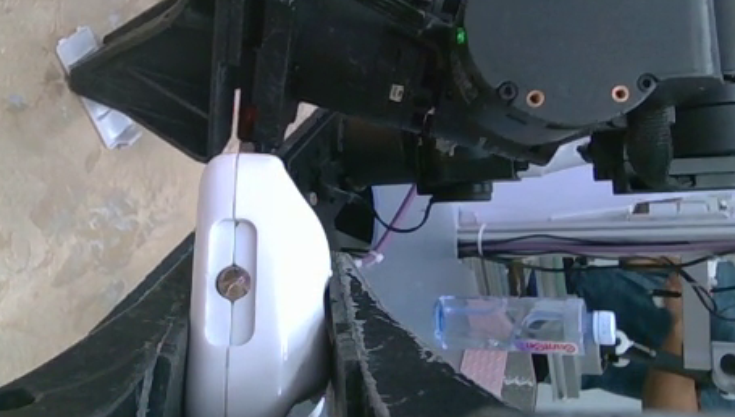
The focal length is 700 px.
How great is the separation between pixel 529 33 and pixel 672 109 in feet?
0.282

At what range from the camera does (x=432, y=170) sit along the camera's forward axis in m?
0.554

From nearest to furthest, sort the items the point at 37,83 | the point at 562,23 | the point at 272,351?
the point at 272,351, the point at 562,23, the point at 37,83

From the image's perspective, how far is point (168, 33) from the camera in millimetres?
257

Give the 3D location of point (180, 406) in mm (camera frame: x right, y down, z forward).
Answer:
(-26, 27, 96)

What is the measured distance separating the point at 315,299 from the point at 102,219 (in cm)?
24.1

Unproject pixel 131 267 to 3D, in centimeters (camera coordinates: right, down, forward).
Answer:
(-11.8, 2.9, 34.1)

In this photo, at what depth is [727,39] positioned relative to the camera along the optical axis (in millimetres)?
249

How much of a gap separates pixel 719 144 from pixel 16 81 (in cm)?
27.3

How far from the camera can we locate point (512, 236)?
879 mm

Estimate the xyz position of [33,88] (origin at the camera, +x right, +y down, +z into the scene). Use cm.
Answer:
(-14.3, -5.1, 28.3)

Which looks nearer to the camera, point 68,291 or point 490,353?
point 68,291

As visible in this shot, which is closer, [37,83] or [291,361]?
[291,361]

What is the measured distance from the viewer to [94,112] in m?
0.315

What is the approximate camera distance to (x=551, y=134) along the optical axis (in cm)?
20.6

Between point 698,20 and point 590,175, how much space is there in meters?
0.658

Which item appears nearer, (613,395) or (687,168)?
(687,168)

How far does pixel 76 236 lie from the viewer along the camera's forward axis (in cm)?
30.7

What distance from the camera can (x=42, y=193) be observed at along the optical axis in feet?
0.944

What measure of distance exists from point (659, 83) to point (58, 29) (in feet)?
0.811

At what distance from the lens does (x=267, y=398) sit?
0.101m

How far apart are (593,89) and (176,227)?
254 millimetres

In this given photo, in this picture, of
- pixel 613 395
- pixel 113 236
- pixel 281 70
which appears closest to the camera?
pixel 281 70
